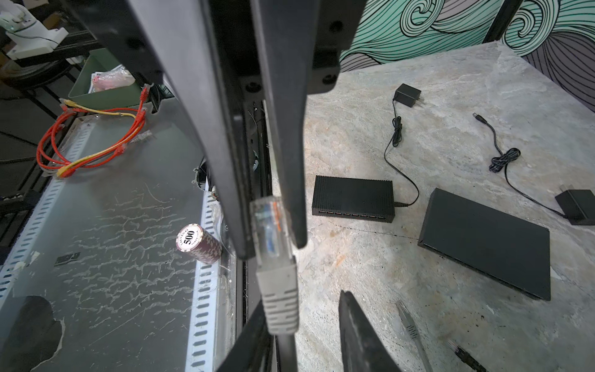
physical length of the plug: 0.044 m.
the switch physical width: 0.069 m.
the flat black box z-depth: 0.312 m.
required jaw opening for the plug: 0.012 m.
real distance the flat black box located at (482, 244) to the loose grey connector located at (407, 318): 0.153 m.
farthest of the switch and the loose grey connector: The switch.
depth to the grey boot: 0.067 m.
